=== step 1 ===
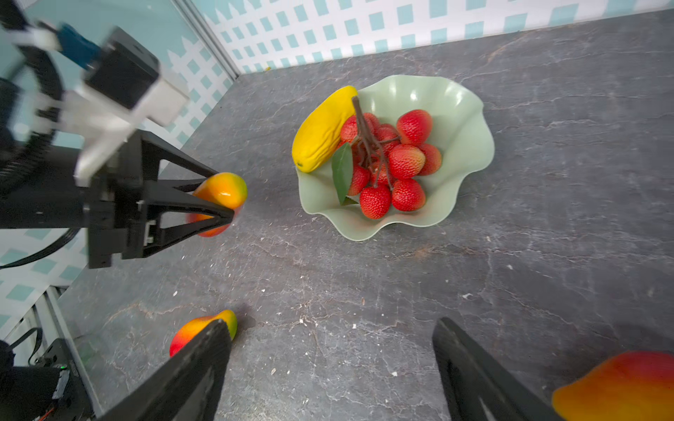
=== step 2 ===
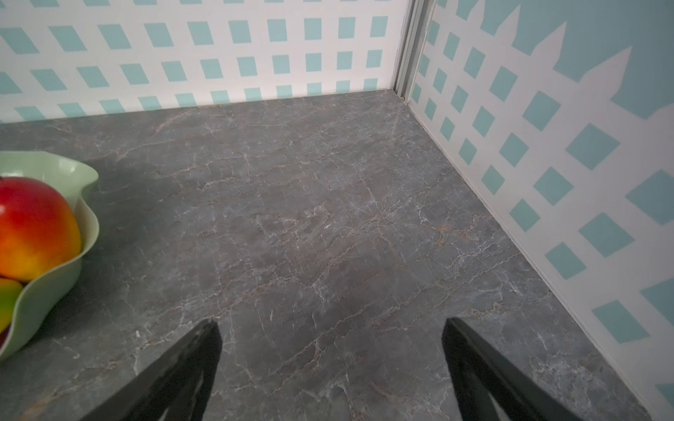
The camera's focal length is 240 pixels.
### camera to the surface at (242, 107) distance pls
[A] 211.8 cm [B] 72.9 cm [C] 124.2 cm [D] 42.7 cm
[D]

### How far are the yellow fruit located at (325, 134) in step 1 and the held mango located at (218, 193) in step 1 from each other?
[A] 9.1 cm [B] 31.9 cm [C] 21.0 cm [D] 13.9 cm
[D]

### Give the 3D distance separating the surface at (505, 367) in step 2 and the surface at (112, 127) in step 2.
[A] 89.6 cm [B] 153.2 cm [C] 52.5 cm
[C]

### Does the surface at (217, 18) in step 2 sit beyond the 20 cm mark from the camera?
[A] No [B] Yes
[B]

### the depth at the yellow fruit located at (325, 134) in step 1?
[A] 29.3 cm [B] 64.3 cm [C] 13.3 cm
[A]

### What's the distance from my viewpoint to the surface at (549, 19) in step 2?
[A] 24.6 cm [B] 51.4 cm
[A]

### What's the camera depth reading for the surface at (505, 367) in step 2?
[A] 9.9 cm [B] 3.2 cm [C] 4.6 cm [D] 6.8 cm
[D]

